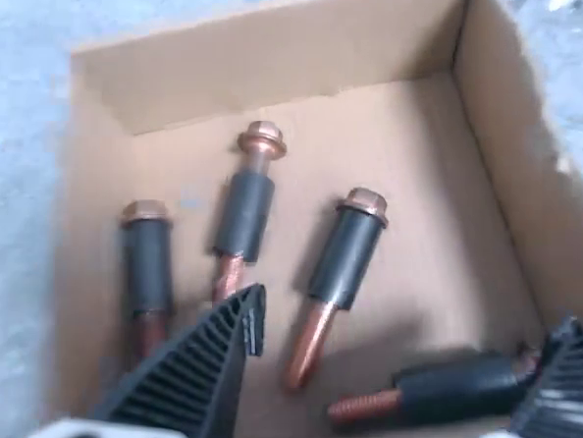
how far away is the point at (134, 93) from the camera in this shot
180 millimetres
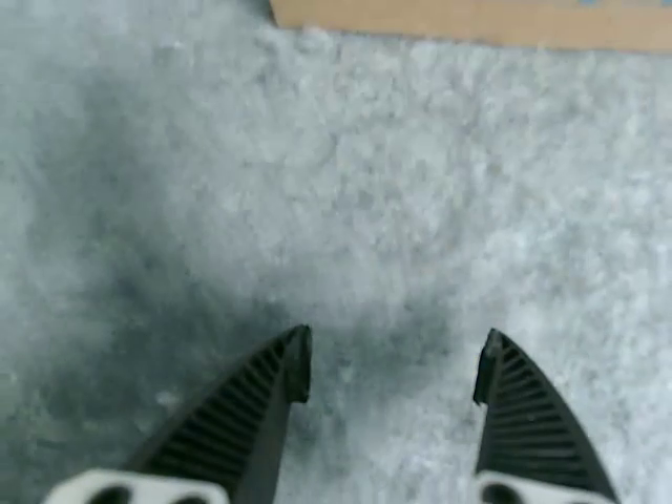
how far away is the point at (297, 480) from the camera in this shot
132 millimetres
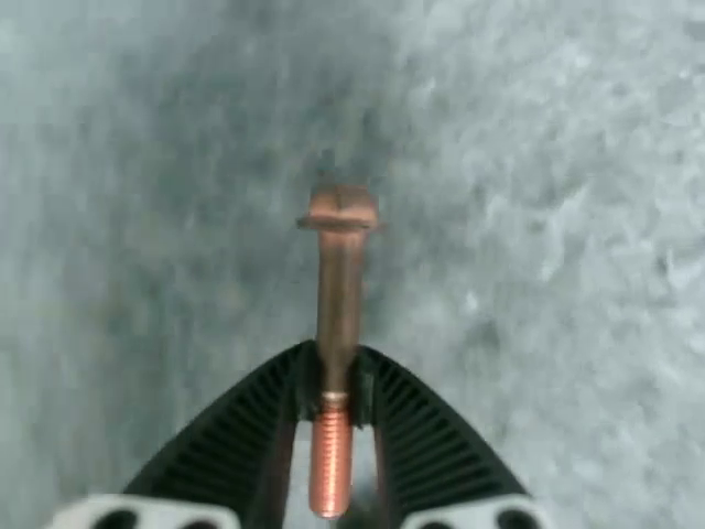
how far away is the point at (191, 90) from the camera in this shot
141 millimetres
